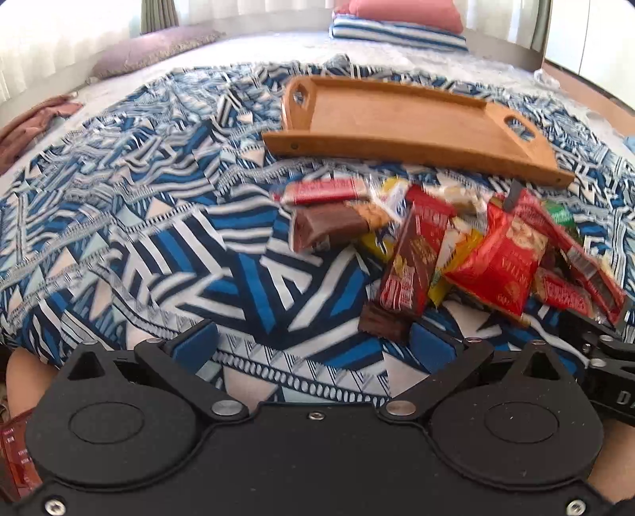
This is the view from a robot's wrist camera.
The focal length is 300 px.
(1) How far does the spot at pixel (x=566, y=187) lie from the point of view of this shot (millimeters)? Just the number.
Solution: 271
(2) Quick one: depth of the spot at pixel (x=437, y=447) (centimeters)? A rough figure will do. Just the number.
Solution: 5
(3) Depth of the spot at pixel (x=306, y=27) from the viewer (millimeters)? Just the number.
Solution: 1319
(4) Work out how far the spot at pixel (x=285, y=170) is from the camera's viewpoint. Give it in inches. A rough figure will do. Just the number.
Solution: 10
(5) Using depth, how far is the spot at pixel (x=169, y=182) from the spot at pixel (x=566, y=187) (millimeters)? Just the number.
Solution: 456
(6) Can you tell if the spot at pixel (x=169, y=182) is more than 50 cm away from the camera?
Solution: Nope
